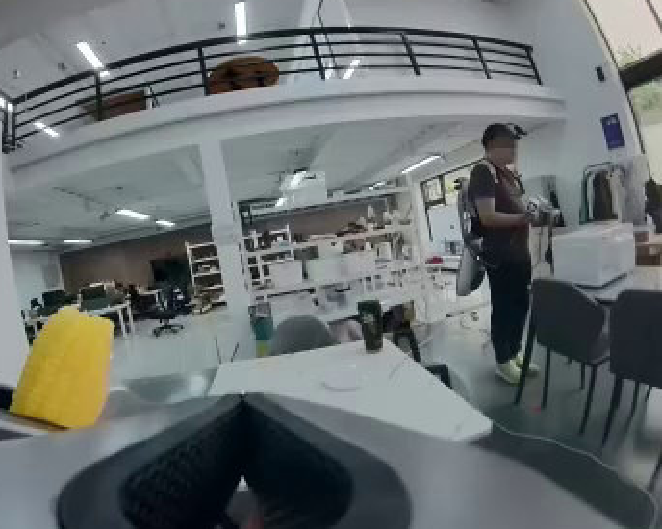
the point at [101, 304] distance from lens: 4.61 m
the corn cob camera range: 0.10 m
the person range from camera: 1.85 m
